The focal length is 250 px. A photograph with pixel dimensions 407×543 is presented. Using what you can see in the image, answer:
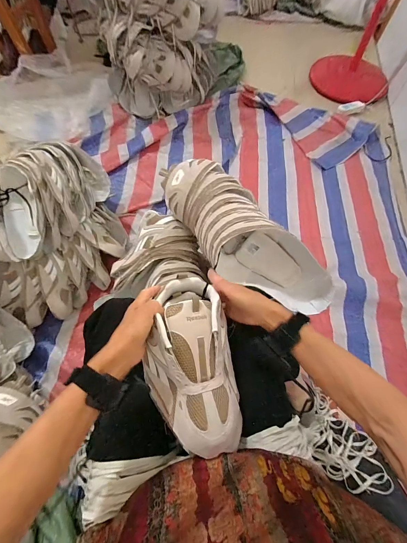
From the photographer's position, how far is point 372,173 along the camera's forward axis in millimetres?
1024

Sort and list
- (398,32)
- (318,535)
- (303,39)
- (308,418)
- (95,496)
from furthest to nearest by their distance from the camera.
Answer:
1. (303,39)
2. (398,32)
3. (308,418)
4. (95,496)
5. (318,535)

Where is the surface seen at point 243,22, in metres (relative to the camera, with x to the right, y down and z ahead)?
(0.228, -1.405, 1.388)

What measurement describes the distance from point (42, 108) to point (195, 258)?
42.57 inches

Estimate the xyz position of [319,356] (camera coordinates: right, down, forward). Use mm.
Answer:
(154, 113, 330)

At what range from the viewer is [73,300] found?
0.75m

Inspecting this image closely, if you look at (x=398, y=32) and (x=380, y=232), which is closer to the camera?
(x=380, y=232)

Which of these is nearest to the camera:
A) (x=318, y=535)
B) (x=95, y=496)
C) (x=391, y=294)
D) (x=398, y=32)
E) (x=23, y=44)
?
(x=318, y=535)

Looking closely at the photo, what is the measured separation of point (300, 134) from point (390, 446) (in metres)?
1.14

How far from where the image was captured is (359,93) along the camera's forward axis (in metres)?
1.20

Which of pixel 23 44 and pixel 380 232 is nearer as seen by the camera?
pixel 380 232

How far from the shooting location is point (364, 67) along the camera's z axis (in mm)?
1165

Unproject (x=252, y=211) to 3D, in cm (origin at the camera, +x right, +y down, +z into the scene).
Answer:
(9.9, -12.1, 49.5)

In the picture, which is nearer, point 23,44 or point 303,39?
point 23,44

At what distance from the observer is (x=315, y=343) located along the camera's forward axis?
0.34 metres

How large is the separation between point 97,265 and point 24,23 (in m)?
1.20

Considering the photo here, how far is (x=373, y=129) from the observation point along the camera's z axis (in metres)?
1.08

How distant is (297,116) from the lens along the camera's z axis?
42.99 inches

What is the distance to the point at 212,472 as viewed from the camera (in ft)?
1.07

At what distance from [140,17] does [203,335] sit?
3.627ft

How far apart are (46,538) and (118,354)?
0.55 m

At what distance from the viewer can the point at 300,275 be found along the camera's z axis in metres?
0.52

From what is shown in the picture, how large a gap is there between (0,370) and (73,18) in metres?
1.82
